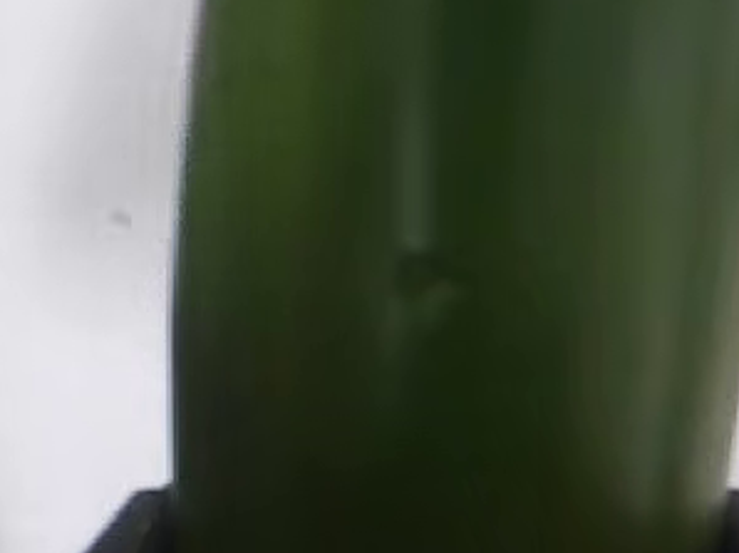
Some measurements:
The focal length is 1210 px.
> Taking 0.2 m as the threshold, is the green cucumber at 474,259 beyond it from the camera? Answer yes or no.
no
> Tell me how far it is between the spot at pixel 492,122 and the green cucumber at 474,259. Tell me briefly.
Looks like 0.010 m.
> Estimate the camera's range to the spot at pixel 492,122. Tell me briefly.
The depth is 0.084 m.
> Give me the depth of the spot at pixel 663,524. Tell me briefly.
Roughly 0.095 m from the viewpoint.
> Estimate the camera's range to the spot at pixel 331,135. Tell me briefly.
The camera is 0.087 m from the spot at pixel 331,135.
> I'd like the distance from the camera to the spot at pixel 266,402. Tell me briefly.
Somewhere near 0.093 m.
